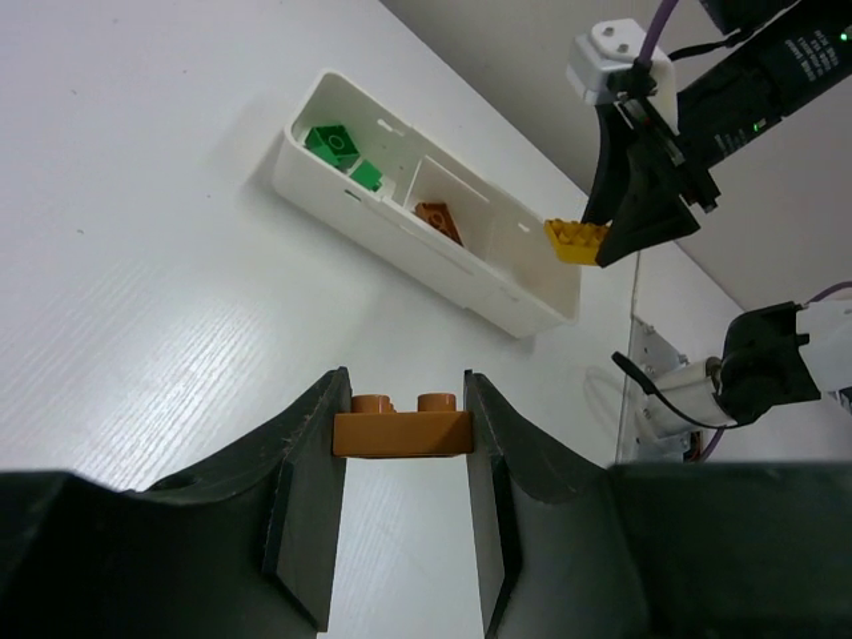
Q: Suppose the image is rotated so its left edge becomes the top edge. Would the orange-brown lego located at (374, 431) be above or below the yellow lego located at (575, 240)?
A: above
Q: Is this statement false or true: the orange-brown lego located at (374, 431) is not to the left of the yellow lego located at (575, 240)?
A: false
